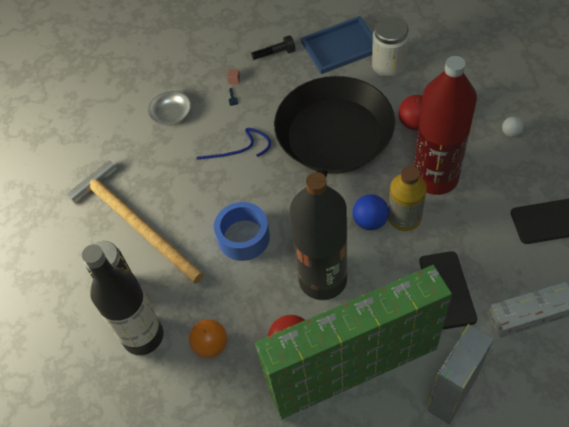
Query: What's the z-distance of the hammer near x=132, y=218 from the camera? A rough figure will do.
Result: 1.4 metres
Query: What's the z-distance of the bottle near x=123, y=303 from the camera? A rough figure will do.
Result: 1.1 metres
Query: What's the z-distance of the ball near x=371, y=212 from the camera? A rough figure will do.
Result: 1.3 metres
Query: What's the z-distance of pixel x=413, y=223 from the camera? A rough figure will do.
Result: 1.3 metres
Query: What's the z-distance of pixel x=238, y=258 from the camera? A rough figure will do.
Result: 1.3 metres
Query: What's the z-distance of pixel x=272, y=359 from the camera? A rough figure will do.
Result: 1.0 metres
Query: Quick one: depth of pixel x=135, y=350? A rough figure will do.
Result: 1.2 metres
